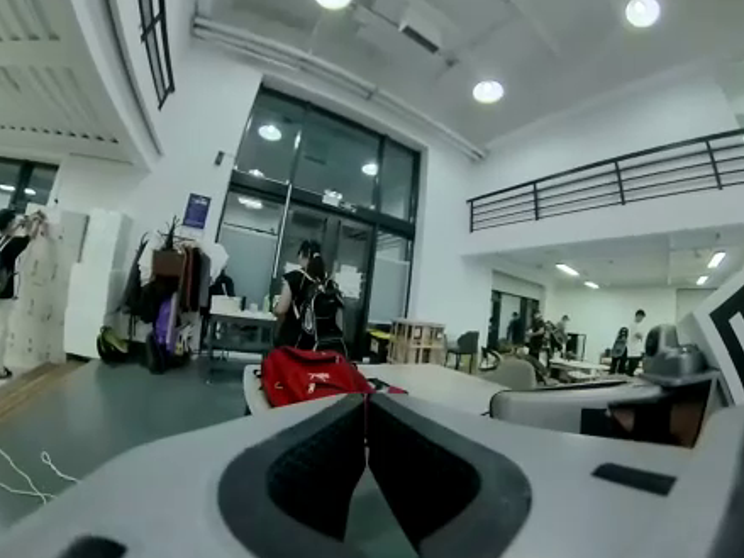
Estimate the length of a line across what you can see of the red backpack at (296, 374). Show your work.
Real span ≈ 33.0 cm
Opposite edges: (260, 380), (354, 366)
Apparent span = √((354 − 260)² + (380 − 366)²) = 95 px
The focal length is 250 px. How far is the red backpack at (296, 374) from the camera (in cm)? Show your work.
Depth = focal length × real span ÷ apparent span = 250 × 33.0 ÷ 95 = 86.8 cm
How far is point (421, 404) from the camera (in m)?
0.095
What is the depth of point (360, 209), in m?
4.315
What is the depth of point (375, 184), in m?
4.539
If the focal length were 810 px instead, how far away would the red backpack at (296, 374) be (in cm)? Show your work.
Depth = focal length × real span ÷ apparent span = 810 × 33.0 ÷ 95 = 281.4 cm
